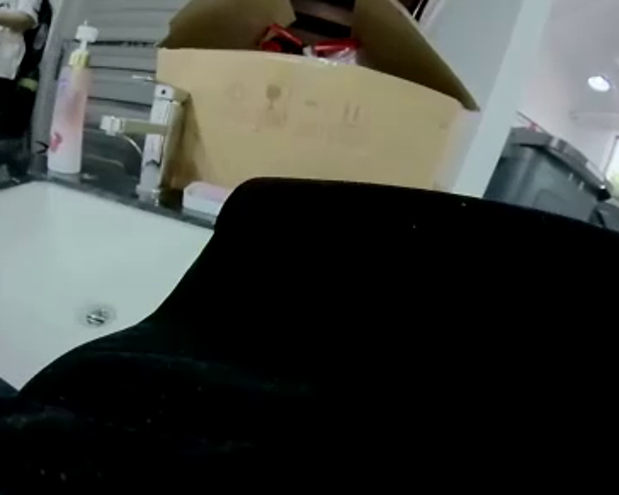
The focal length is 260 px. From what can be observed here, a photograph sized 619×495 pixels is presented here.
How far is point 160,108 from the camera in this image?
355 millimetres

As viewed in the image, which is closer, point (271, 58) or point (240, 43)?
point (271, 58)

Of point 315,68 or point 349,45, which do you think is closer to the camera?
point 315,68

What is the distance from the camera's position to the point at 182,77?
379 mm

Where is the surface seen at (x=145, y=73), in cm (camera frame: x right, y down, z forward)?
(-46.4, -47.7, 59.8)

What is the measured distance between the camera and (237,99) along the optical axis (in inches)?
14.98

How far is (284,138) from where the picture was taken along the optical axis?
0.397 metres

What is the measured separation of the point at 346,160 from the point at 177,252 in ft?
0.935

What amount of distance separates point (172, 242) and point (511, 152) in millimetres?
994

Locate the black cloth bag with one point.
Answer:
[446,431]

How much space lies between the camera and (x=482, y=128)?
0.547 meters

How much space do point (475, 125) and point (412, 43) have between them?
36.8cm

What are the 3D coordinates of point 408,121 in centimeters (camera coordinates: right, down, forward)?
(14.5, -19.5, 35.3)

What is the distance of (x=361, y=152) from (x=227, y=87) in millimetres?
237

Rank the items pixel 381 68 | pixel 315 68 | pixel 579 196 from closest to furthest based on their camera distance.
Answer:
pixel 315 68
pixel 381 68
pixel 579 196

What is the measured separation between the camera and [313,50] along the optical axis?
22.54 inches

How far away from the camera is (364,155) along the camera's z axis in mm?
390

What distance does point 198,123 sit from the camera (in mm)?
407
